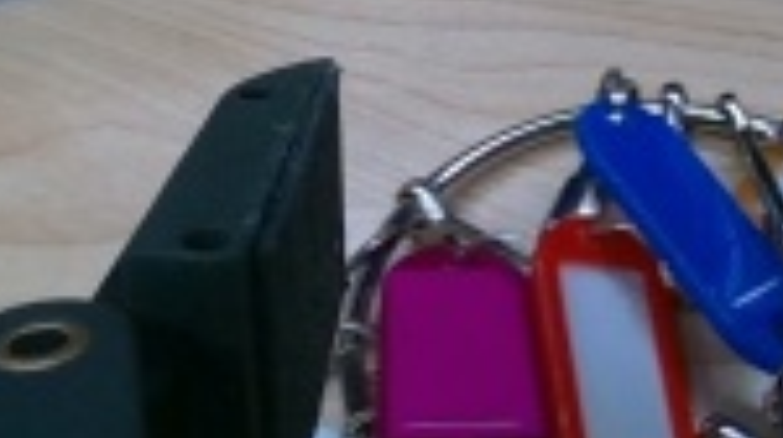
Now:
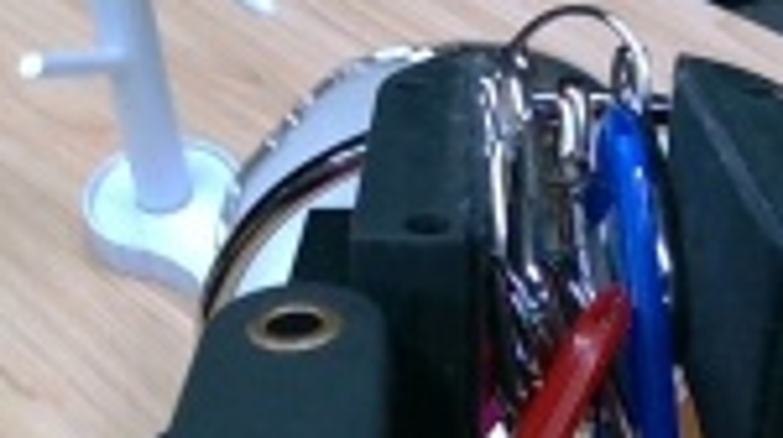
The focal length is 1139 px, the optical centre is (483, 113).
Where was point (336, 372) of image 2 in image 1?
on the gripper
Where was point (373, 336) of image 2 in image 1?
on the gripper
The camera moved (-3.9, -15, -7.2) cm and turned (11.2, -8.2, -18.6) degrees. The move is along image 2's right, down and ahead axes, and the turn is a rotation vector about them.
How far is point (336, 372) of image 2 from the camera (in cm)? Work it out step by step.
In image 1: it moves with the camera, so can't triangulate
Depth by eye ≈ 6.6 cm
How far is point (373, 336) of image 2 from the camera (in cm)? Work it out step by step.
In image 1: it moves with the camera, so can't triangulate
Depth by eye ≈ 7.0 cm
